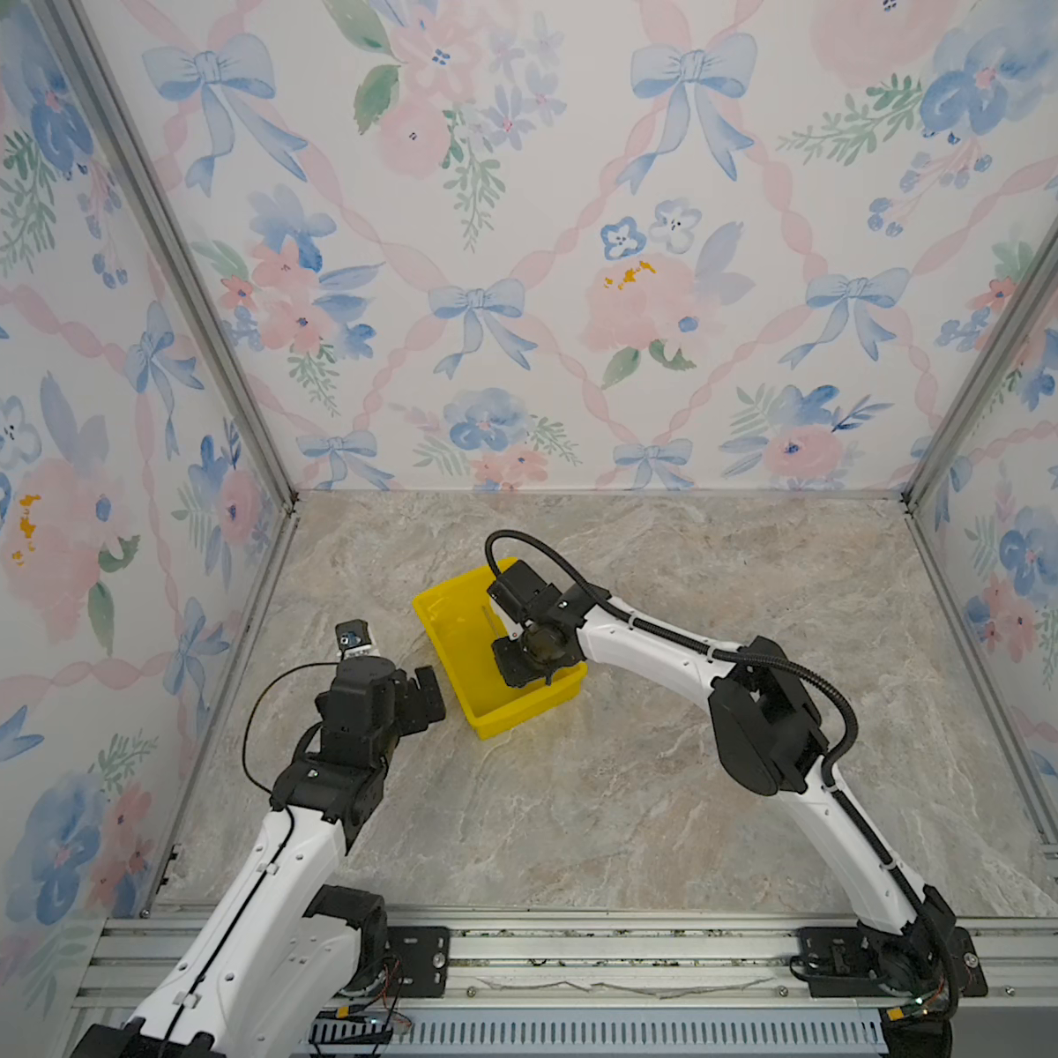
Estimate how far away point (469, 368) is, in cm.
105.5
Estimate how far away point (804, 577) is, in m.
1.108
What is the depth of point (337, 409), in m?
1.121
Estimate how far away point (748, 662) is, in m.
0.630
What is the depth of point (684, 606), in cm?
107.2
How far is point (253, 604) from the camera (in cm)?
113.4
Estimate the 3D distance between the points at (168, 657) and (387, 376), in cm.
53.0
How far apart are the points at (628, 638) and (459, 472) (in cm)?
65.6
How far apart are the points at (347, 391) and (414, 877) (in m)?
0.746
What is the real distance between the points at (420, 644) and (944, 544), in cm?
93.9
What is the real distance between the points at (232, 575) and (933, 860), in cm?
110.3
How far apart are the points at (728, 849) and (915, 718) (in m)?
0.345
